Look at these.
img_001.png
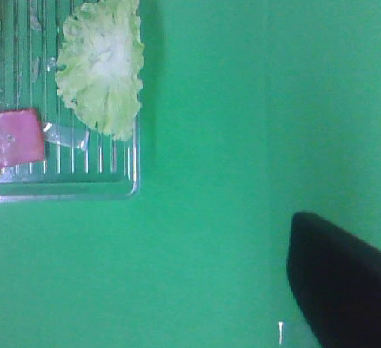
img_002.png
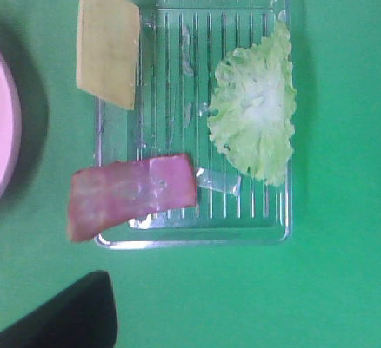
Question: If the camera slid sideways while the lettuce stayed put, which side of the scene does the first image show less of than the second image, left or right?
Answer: left

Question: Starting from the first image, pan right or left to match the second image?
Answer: left

